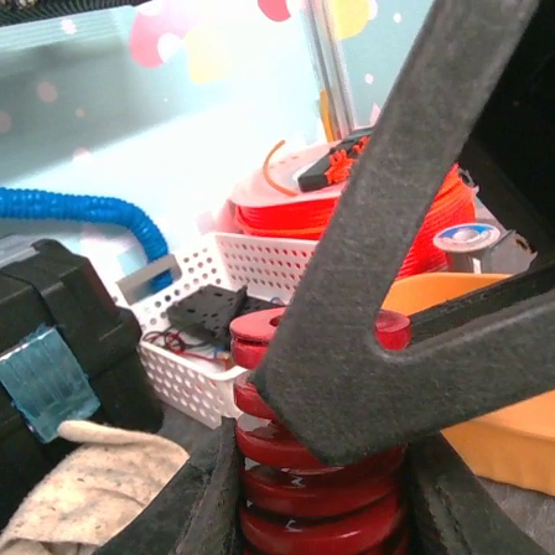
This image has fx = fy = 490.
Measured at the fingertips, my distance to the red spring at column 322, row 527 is 0.021 m.
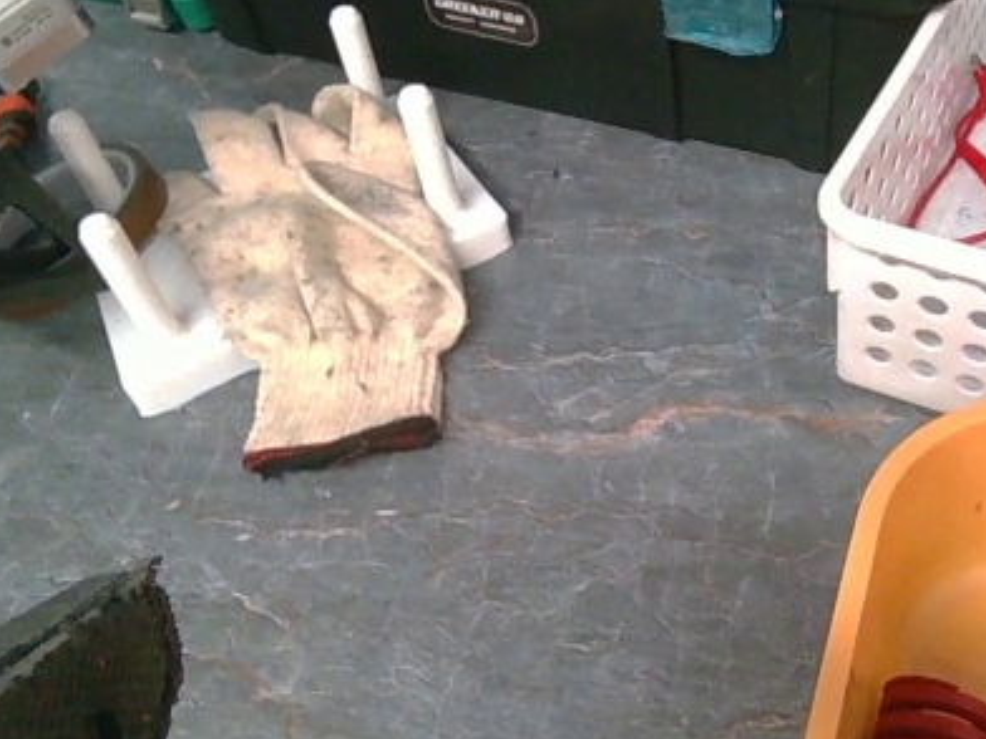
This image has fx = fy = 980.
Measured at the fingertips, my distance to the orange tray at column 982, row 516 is 0.200 m.
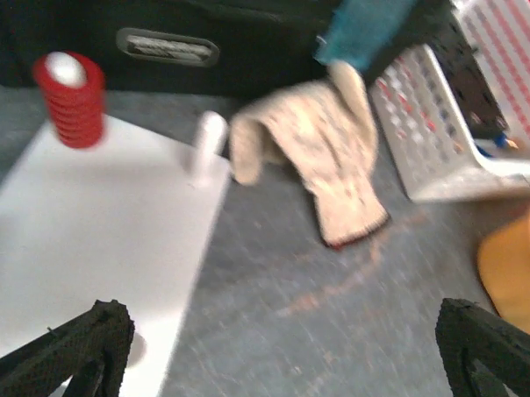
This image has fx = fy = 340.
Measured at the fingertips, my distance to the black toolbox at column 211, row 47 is 0.210 m.
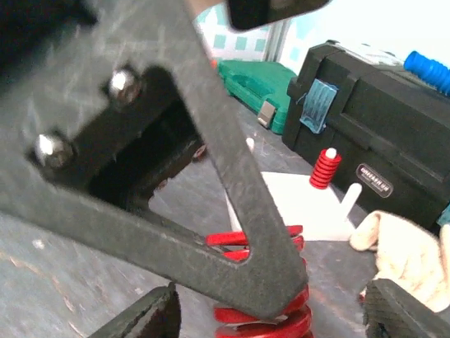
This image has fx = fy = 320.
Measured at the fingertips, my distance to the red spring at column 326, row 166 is 0.361 m.
